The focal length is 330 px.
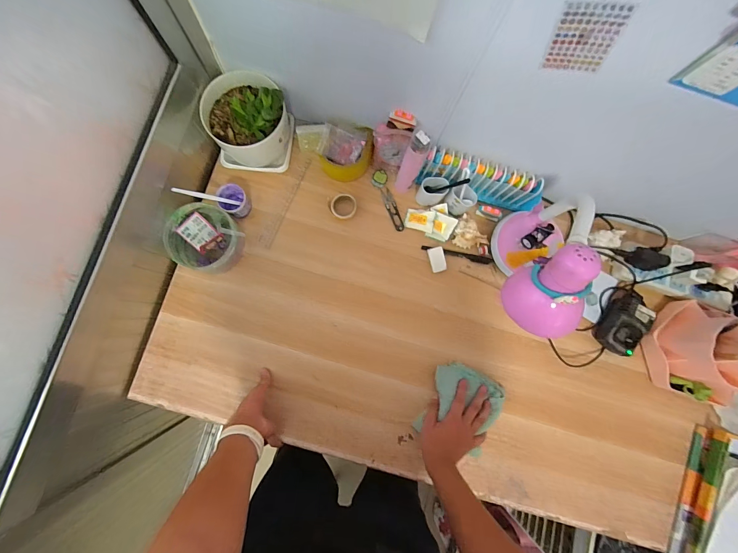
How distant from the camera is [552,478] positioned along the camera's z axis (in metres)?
0.615

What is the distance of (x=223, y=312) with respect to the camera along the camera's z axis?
605 millimetres

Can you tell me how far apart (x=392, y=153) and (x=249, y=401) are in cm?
51.6

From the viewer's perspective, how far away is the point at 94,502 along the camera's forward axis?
1.931ft

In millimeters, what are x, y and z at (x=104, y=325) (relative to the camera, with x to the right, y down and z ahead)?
(-392, 73, 484)

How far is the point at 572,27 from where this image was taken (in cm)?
34.5

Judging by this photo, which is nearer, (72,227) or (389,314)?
(72,227)

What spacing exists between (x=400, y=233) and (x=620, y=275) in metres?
0.449

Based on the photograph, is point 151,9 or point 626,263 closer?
point 151,9

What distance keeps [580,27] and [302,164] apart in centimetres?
47.6

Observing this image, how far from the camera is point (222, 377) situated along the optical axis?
604 mm

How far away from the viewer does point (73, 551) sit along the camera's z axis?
22.29 inches

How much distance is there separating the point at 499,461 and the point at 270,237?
2.008 feet

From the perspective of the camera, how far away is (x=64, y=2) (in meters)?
0.319

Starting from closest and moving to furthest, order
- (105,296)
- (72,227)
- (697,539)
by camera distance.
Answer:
1. (72,227)
2. (105,296)
3. (697,539)

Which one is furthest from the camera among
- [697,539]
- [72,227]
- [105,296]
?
[697,539]

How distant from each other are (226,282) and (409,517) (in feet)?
2.133

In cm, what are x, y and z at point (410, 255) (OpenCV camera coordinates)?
(8.3, -4.2, 64.7)

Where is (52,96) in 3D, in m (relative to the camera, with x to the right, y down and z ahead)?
(-0.321, -0.183, 0.331)

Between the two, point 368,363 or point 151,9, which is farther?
point 368,363

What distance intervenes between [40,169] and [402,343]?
0.564 metres

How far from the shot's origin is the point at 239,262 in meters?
0.625

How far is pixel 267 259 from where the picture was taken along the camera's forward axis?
62.9 cm
